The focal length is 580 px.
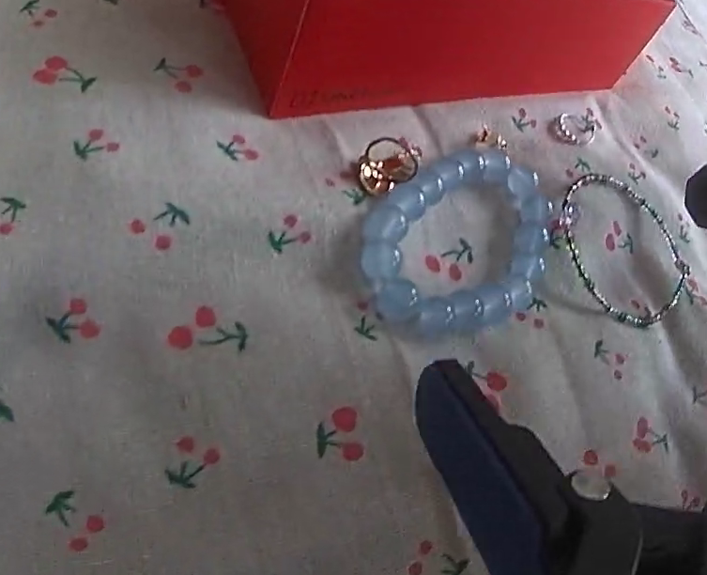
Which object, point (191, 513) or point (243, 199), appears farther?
point (243, 199)

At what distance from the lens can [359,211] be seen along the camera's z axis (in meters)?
0.16

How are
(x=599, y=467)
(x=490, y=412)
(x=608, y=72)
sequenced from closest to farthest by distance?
(x=490, y=412) → (x=599, y=467) → (x=608, y=72)

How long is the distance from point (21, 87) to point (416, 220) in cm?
12.3

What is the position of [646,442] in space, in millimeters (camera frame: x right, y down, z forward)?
(96, 51, 164)

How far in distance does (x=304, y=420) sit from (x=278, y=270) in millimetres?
39

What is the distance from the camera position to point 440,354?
155 mm

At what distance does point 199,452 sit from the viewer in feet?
0.40

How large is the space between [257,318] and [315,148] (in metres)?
0.06

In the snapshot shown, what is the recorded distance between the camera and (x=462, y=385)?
109 mm

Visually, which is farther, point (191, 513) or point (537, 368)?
point (537, 368)

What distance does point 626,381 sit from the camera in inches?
6.76

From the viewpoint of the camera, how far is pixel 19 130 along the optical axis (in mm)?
132

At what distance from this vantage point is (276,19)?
147mm

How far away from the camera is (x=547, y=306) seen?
0.575 ft

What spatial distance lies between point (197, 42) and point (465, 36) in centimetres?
8.6

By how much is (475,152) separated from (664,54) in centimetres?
18.4

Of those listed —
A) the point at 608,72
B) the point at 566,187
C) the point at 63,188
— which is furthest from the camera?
the point at 608,72

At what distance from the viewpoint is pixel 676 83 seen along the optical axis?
0.26m

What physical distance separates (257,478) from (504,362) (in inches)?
3.00

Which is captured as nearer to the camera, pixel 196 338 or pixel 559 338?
pixel 196 338

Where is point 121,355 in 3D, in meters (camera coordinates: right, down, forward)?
(-0.053, 0.017, 0.125)

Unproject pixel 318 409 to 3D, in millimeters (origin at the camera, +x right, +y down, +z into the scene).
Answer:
(-7, 29, 137)
